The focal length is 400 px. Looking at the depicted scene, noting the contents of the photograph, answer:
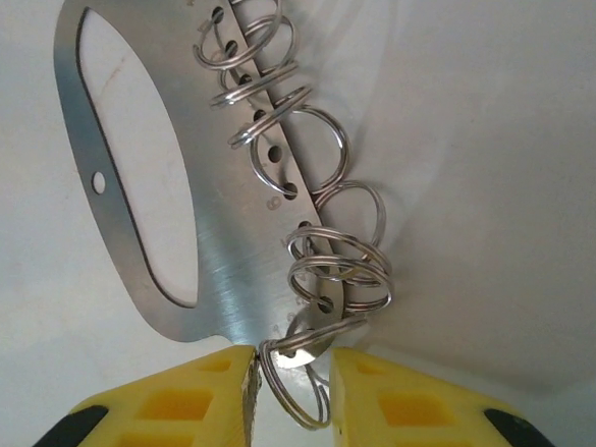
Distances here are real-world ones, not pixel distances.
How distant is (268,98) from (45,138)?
104mm

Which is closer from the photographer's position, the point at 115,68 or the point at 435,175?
the point at 435,175

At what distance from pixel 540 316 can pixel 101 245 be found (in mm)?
133

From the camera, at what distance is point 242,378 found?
7.5 centimetres

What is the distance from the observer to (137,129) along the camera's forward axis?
0.13 m

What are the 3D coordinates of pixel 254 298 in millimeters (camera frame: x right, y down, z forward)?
(-12, 21, 110)

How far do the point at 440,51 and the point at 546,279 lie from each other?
0.163ft

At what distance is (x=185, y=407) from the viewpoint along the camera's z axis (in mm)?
73

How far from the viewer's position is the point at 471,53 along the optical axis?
0.08 m

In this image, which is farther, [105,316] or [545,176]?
[105,316]

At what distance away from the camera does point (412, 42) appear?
84 mm

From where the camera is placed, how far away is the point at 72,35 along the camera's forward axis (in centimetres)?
13.7

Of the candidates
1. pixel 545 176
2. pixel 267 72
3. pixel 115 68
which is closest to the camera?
pixel 545 176

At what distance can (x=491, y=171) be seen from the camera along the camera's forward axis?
8.0 cm

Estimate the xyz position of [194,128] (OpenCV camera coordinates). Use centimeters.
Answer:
(-3.0, -2.7, 11.5)

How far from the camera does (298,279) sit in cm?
10.0

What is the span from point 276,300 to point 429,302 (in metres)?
0.04

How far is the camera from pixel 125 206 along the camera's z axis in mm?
132

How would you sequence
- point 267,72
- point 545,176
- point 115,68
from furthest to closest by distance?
point 115,68, point 267,72, point 545,176

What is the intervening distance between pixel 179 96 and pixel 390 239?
74 millimetres

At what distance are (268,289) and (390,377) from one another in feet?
0.14

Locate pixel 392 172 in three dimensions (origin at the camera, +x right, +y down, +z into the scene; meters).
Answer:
(0.021, -0.011, 0.089)
